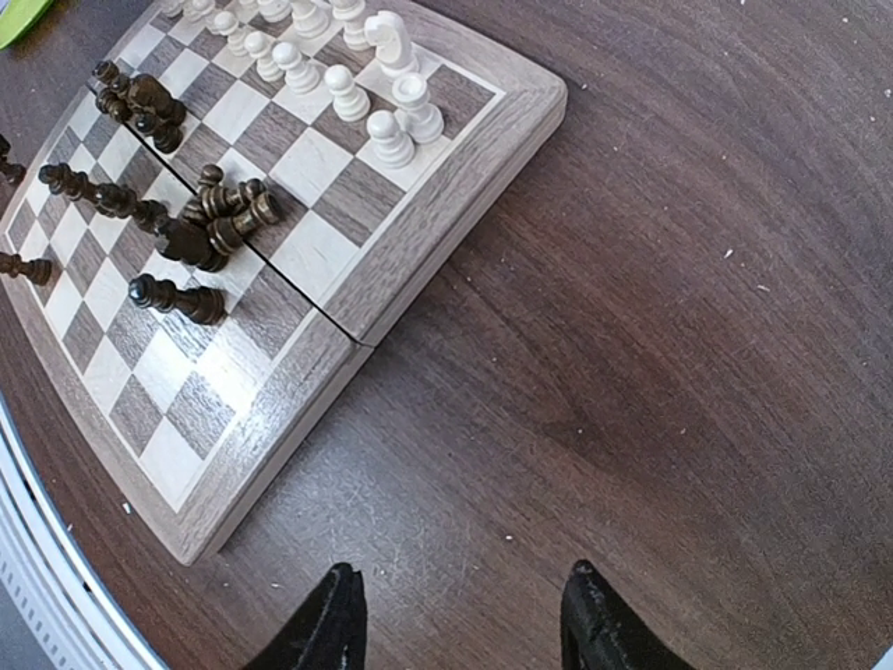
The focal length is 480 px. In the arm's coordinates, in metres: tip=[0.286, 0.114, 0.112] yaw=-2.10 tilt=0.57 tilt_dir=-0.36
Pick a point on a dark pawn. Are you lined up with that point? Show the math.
Dark pawn: pixel (200, 303)
Spot straight below the gripper: (487, 496)
Gap right in the image: about -0.114 m
Gap up in the image: about 0.080 m
Image right, in the arm's axes = (cos(yaw), sin(yaw)) = (cos(-2.10), sin(-2.10)) = (-0.505, -0.863)
Image up, in the arm's axes = (-sin(yaw), cos(yaw)) = (0.863, -0.505)
Move = gap right * image right + gap up * image up = -0.114 * (-0.505, -0.863) + 0.080 * (0.863, -0.505) = (0.127, 0.058) m
New position = tip + move = (0.286, 0.114) + (0.127, 0.058) = (0.413, 0.172) m
Length of the move = sqrt(0.127^2 + 0.058^2) = 0.140 m
Lined up (within 0.02 m)? 0.140 >= 0.02, so no
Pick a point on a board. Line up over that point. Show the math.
Board: pixel (193, 412)
Spot straight below the gripper: (487, 496)
Gap right in the image: about -0.128 m
Gap up in the image: about 0.035 m
Image right, in the arm's axes = (cos(yaw), sin(yaw)) = (cos(-2.10), sin(-2.10)) = (-0.505, -0.863)
Image up, in the arm's axes = (-sin(yaw), cos(yaw)) = (0.863, -0.505)
Move = gap right * image right + gap up * image up = -0.128 * (-0.505, -0.863) + 0.035 * (0.863, -0.505) = (0.095, 0.093) m
New position = tip + move = (0.286, 0.114) + (0.095, 0.093) = (0.381, 0.207) m
Length of the move = sqrt(0.095^2 + 0.093^2) = 0.133 m
Lined up before moving (within 0.02 m)? 0.133 >= 0.02, so no
